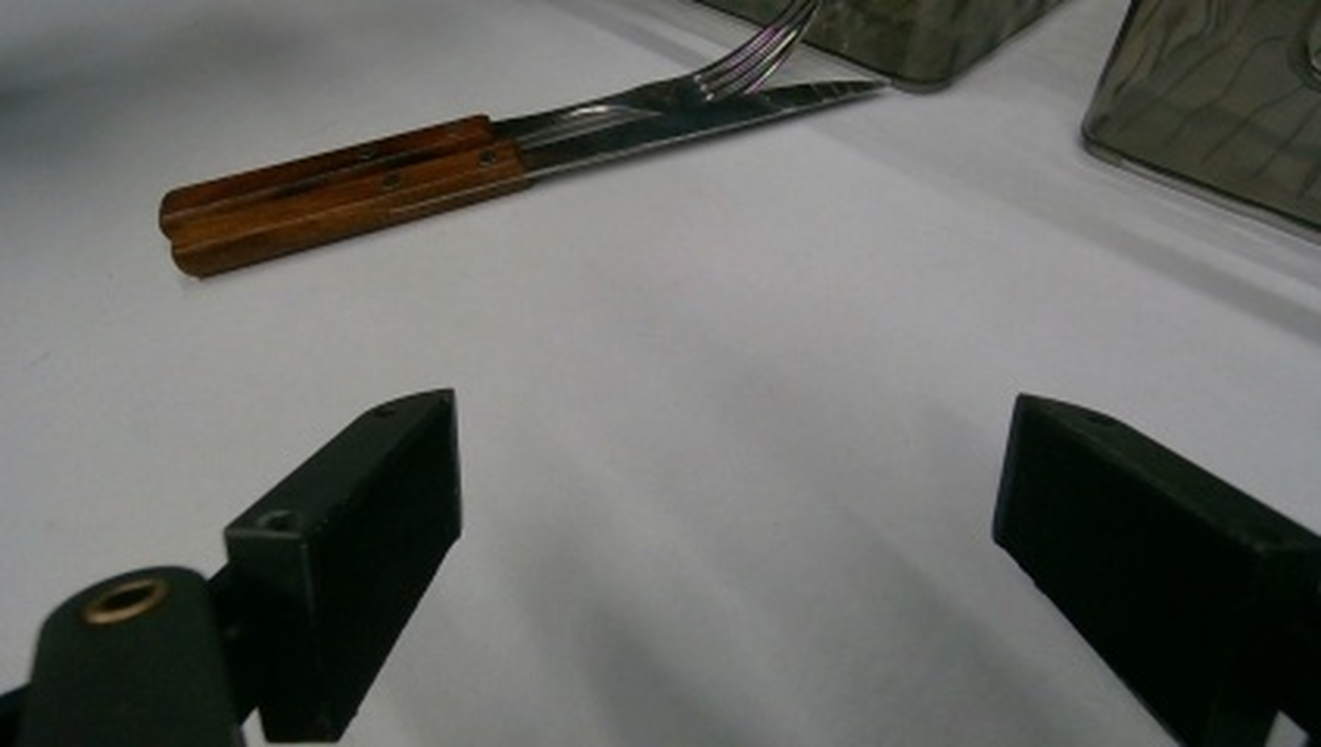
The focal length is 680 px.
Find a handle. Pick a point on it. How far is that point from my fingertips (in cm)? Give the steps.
Where the fingertips would meet: pixel (713, 412), depth ≈ 11.2 cm
Handle: pixel (253, 216), depth ≈ 18.4 cm
Ahead = object depth − fingertip depth = 18.4 − 11.2 = 7.2 cm
Right of the fingertips ≈ -12.0 cm
Down from the fingertips ≈ -5.0 cm
Total distance = √(ahead² + right² + down²) = √(7.2² + (-12.0)² + (-5.0)²) = 14.9 cm
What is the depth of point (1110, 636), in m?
0.072
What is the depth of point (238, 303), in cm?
17.8
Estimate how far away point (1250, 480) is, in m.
0.116
